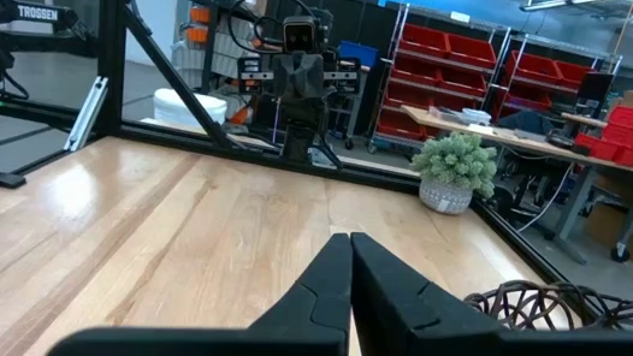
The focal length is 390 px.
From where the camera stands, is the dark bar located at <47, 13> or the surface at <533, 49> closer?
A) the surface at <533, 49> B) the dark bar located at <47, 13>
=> B) the dark bar located at <47, 13>
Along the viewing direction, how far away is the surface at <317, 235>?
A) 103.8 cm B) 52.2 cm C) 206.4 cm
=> B) 52.2 cm
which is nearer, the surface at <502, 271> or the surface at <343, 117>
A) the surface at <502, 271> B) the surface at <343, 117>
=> A) the surface at <502, 271>
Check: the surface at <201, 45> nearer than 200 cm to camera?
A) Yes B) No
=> B) No
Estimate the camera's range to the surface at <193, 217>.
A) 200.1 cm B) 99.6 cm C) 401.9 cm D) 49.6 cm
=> D) 49.6 cm
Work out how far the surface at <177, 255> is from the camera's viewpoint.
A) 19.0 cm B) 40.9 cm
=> B) 40.9 cm
